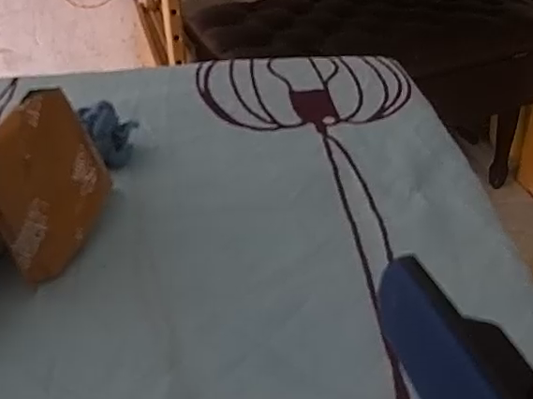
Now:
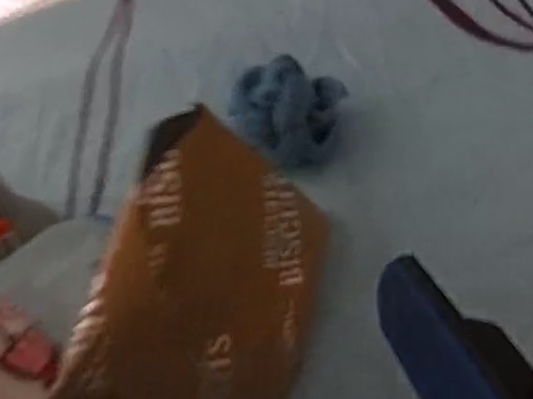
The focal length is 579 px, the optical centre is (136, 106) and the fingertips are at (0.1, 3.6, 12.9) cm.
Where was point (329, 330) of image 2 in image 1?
[102, 240]
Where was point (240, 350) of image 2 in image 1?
[51, 218]
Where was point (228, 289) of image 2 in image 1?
[51, 174]
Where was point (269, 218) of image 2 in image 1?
[80, 154]
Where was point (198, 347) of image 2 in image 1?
[29, 199]
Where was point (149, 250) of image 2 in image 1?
[19, 131]
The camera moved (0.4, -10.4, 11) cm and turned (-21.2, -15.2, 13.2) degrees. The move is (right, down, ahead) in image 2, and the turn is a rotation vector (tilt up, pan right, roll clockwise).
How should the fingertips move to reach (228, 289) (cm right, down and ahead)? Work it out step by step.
In image 1: (51, 174)
Lens distortion: small
Without the rotation = (51, 174) rotated by (21.2, 15.2, -13.2) degrees = (199, -43)
Shift in y = -43 - 289 = -332 px
Pixels from centre = -43 - 106 = -149 px
Depth = (focal length * move down - pixels from centre * move ahead) / shift = (579 * (-10.4) - (-149) * 11) / (-332) = (-6021.6 - (-1639)) / (-332) = -4382.6 / (-332) = 13.2 cm
Right of the camera: about 2.2 cm
Down from the camera: about 4.4 cm
Offset = (right, down, depth) - fingertips = (2.2, 4.4, 13.2) - (0.1, 3.6, 12.9) = (2.1, 0.8, 0.3) cm
Would the fingertips close on that exact spot? maybe
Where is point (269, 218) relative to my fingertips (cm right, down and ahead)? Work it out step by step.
In image 1: (80, 154)
Lens distortion: small
Without the rotation = (80, 154) rotated by (21.2, 15.2, -13.2) degrees = (223, -71)
Shift in y = -71 - 218 = -289 px
Pixels from centre = -71 - 106 = -177 px
Depth = (focal length * move down - pixels from centre * move ahead) / shift = (579 * (-10.4) - (-177) * 11) / (-289) = (-6021.6 - (-1947)) / (-289) = -4074.6 / (-289) = 14.1 cm
Right of the camera = (x - centre x) * depth / focal length = (269 - 136) * 14.1 / 579 = 3.2 cm
Down from the camera = (y - centre y) * depth / focal length = (218 - 106) * 14.1 / 579 = 2.7 cm
Offset = (right, down, depth) - fingertips = (3.2, 2.7, 14.1) - (0.1, 3.6, 12.9) = (3.1, -0.9, 1.2) cm
Would the fingertips close on that exact spot? maybe
